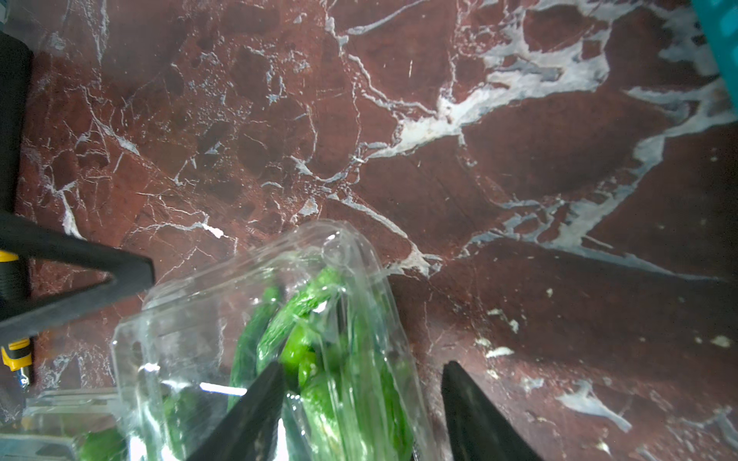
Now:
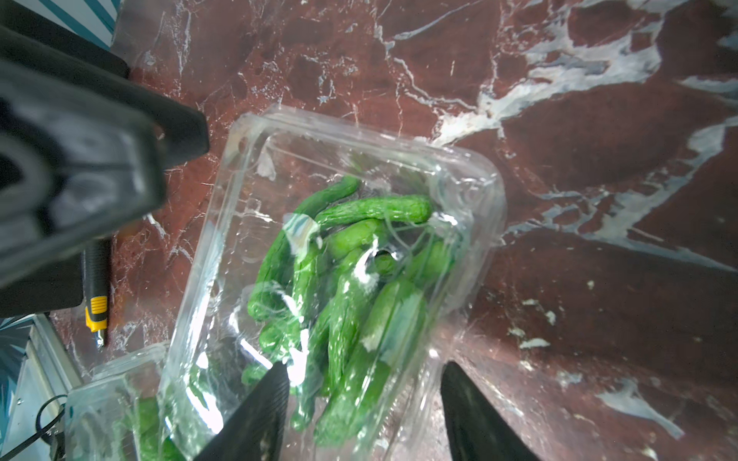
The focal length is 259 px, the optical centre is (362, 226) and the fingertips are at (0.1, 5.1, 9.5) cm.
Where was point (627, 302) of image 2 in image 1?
[582, 307]
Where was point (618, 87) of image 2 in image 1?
[571, 95]
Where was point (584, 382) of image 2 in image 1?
[545, 386]
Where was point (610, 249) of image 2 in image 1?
[566, 257]
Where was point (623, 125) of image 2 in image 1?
[576, 134]
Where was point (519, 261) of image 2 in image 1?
[483, 272]
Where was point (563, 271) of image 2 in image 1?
[524, 280]
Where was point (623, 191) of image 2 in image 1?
[577, 200]
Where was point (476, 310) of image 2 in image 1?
[444, 322]
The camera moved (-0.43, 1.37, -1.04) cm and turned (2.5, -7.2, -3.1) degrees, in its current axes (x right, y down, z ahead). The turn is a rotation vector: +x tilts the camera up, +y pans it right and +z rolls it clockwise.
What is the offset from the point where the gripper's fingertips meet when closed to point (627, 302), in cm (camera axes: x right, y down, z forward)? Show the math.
Same point in image 1: (582, 307)
Lens distortion: small
With the camera's turn undone = (582, 307) rotated by (-2.5, 7.2, 3.1) degrees = (644, 346)
Disparity in y = 346 − 302 = 44 px
Pixels from centre = 346 − 226 = 120 px
Depth = (focal length × move down − pixels from centre × move ahead) / disparity = (259 × 1.37 − 120 × (-1.04)) / 44 = (354.83 − (-124.8)) / 44 = 479.63 / 44 = 10.9 cm
Right of the camera ≈ 11.2 cm
Down from the camera ≈ 3.0 cm
From the fingertips = (right, down, depth) − fingertips = (11.2, 3.0, 10.9) − (0.1, 5.1, 9.5) = (11.1, -2.1, 1.4) cm
Between the fingers? no
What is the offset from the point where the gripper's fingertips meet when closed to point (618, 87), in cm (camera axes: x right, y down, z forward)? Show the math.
Same point in image 1: (571, 95)
Lens distortion: small
With the camera's turn undone = (571, 95) rotated by (-2.5, 7.2, 3.1) degrees = (633, 107)
Disparity in y = 107 − 87 = 20 px
Pixels from centre = 107 − 226 = -119 px
Depth = (focal length × move down − pixels from centre × move ahead) / disparity = (259 × 1.37 − (-119) × (-1.04)) / 20 = (354.83 − 123.76) / 20 = 231.07 / 20 = 11.6 cm
Right of the camera ≈ 11.5 cm
Down from the camera ≈ -5.9 cm
From the fingertips = (right, down, depth) − fingertips = (11.5, -5.9, 11.6) − (0.1, 5.1, 9.5) = (11.4, -11.0, 2.1) cm
Between the fingers? no
